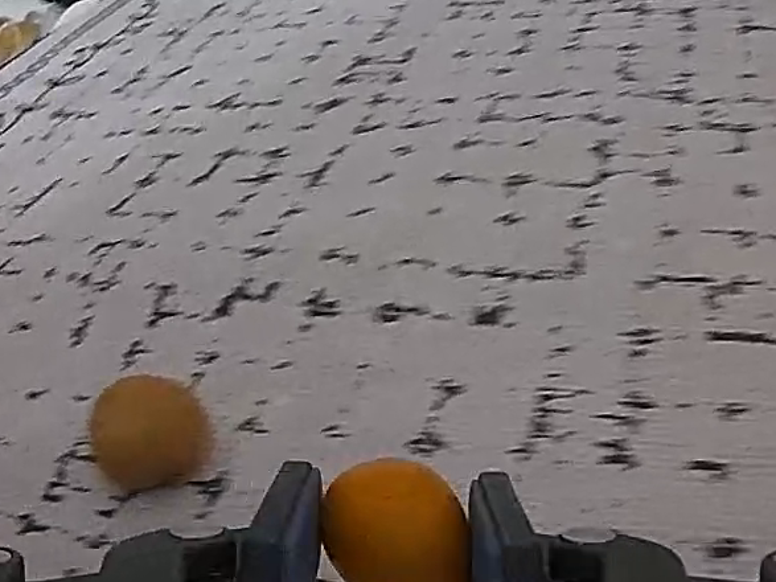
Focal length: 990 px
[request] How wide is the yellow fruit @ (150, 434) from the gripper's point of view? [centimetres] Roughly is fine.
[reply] roughly 3cm
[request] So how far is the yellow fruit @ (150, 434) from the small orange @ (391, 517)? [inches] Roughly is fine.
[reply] roughly 4in
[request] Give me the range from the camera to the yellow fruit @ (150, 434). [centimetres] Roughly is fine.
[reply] roughly 21cm
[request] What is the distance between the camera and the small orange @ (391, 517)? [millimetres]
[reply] roughly 123mm
